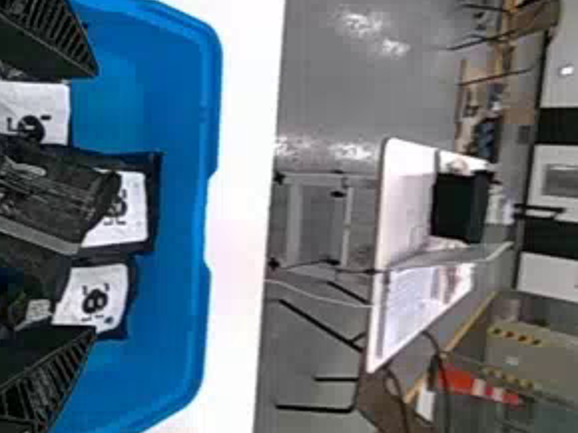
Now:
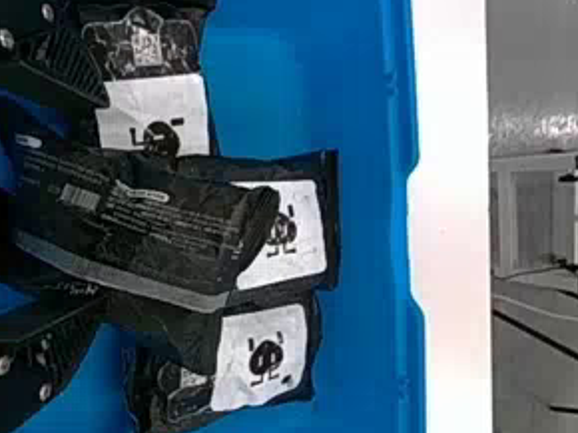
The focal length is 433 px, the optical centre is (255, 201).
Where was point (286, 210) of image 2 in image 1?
[120, 193]
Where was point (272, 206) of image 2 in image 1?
[115, 187]
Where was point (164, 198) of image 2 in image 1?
[41, 172]
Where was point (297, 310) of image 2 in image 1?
[121, 268]
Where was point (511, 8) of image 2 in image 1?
[317, 50]
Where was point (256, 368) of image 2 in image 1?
[86, 308]
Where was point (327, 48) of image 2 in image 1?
[163, 79]
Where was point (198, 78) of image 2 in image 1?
[65, 88]
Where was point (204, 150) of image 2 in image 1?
[63, 141]
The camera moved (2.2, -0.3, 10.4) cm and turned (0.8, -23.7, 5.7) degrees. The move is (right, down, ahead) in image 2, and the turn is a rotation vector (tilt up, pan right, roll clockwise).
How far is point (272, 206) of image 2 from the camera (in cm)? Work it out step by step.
Match in image 1: (115, 187)
Lens distortion: small
Without the rotation = (115, 187) rotated by (-0.8, 23.7, -5.7) degrees = (298, 198)
Disparity in x = 298 - 272 = 26 px
Pixels from centre = 298 - 255 = 43 px
Depth = (focal length * move right - pixels from centre * move ahead) / disparity = (433 * 2.2 - 43 * 10.4) / 26 = (952.6 - 447.2) / 26 = 505.4 / 26 = 19.4 cm
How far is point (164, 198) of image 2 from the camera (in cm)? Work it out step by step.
Match in image 1: (41, 172)
Lens distortion: small
Without the rotation = (41, 172) rotated by (-0.8, 23.7, -5.7) degrees = (234, 192)
Disparity in x = 234 - 164 = 70 px
Pixels from centre = 234 - 255 = -21 px
Depth = (focal length * move right - pixels from centre * move ahead) / disparity = (433 * 2.2 - (-21) * 10.4) / 70 = (952.6 - (-218.4)) / 70 = 1171 / 70 = 16.7 cm
